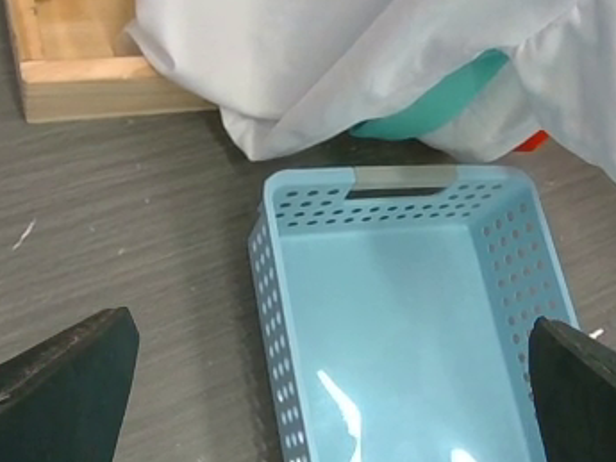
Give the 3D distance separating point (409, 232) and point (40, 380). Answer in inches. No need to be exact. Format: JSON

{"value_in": 18}

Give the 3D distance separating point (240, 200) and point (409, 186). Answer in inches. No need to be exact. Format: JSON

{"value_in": 5}

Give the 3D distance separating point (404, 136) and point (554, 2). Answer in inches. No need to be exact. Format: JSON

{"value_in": 8}

